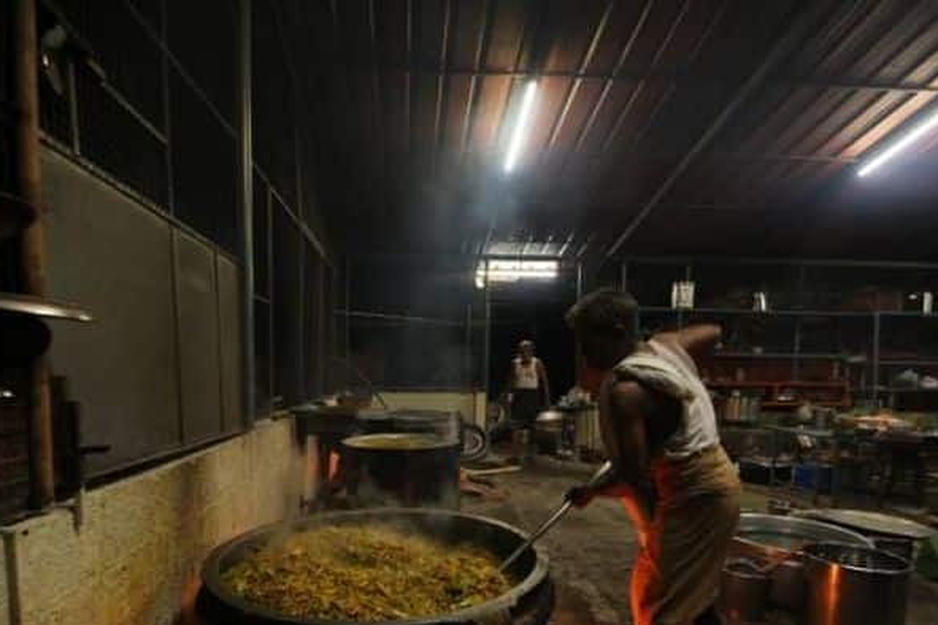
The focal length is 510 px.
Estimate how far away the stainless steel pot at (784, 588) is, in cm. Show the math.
Edge pixels: (790, 558), (784, 611)
Real size ≈ 37.9 cm
Size in the image = sqrt((790 - 784)^2 + (611 - 558)^2) = 53 px
Distance from the camera = focal length * real size / size in the image = 510 * 37.9 / 53 = 364.7 cm
